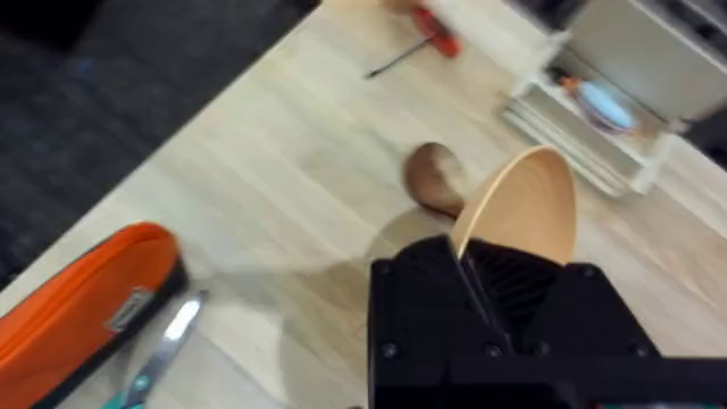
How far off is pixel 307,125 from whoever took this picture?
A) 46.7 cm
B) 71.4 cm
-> A
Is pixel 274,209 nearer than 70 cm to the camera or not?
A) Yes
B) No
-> A
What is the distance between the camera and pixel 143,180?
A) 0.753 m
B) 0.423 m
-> B
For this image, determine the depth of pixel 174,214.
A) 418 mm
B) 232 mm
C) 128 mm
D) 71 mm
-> A
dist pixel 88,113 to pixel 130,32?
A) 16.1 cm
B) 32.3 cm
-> B
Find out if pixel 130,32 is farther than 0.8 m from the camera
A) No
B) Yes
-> B
